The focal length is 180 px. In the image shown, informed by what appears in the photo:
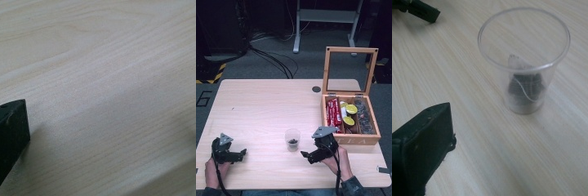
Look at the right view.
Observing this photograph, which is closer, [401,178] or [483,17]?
[401,178]

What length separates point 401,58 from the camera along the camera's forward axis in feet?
0.913

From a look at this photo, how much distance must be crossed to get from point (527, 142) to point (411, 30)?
0.841ft

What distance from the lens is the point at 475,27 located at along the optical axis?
11.47 inches

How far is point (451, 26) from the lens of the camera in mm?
301

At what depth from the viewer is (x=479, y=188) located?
0.569 feet

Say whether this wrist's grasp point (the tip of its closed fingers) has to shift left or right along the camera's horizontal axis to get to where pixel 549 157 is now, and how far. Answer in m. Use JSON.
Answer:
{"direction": "right", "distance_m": 0.033}

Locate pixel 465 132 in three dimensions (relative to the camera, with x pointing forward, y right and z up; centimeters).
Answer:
(20.4, -2.6, -3.9)

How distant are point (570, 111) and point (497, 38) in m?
0.116

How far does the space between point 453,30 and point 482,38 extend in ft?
0.554

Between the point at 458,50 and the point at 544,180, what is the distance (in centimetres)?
20.7

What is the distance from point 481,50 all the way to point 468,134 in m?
0.102

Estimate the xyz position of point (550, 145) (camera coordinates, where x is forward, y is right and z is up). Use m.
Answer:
(0.180, 0.064, -0.050)

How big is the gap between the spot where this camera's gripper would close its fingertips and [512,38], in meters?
0.086

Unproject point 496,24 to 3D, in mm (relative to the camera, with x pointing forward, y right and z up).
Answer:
(154, 6, 64)

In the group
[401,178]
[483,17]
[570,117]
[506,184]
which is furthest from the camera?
[483,17]

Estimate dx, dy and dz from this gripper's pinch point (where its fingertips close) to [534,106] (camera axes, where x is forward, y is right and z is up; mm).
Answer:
(78, 21, -3)

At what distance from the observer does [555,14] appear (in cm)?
28.0

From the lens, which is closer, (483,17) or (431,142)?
(431,142)

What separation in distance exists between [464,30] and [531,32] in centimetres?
15.8

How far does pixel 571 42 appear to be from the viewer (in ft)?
0.805

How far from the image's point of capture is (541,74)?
0.125 m

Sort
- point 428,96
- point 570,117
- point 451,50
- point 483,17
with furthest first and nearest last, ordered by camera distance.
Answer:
point 483,17 > point 451,50 > point 428,96 > point 570,117

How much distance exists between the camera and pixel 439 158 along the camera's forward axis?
0.081 meters

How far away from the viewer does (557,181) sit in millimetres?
162

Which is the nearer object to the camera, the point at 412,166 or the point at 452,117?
the point at 412,166

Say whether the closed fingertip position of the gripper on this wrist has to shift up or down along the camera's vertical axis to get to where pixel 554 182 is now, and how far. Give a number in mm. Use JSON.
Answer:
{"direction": "down", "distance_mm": 75}
